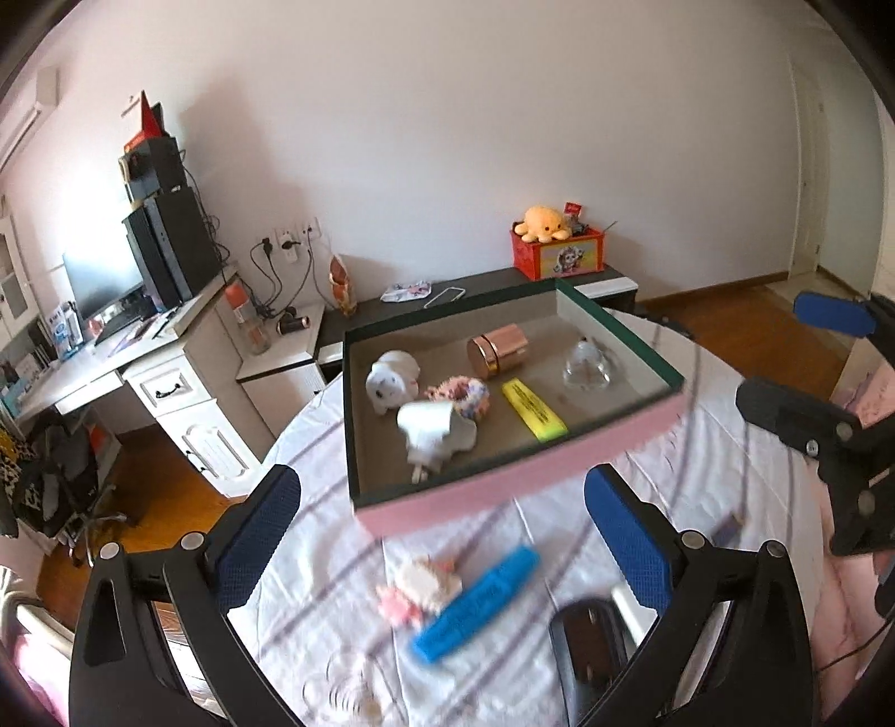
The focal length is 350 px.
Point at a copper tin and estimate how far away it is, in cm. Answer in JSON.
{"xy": [498, 349], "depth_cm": 33.8}
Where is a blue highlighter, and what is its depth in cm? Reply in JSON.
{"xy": [476, 596], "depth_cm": 18.2}
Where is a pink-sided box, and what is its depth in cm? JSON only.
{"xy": [504, 491], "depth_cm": 23.7}
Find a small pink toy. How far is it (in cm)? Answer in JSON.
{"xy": [420, 588], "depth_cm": 18.4}
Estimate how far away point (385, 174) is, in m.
1.09
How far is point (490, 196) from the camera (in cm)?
120.4
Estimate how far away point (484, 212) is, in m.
1.24
